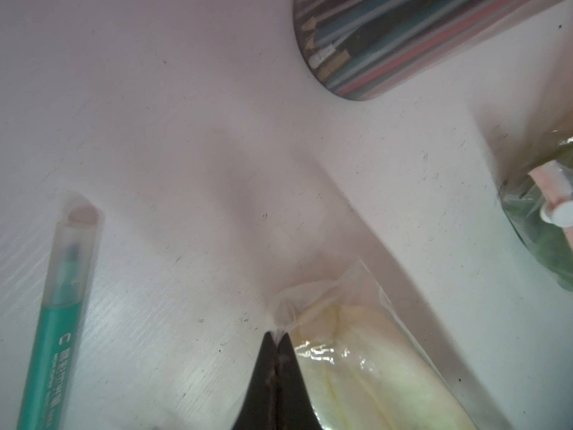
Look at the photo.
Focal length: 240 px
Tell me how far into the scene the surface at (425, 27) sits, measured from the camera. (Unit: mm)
99 millimetres.
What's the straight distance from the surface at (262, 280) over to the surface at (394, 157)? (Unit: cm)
12.1 centimetres.
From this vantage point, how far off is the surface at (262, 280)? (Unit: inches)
5.9 inches.
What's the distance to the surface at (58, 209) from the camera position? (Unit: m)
0.110 metres.
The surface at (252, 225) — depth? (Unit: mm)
144 millimetres.
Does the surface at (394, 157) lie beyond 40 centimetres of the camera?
No.
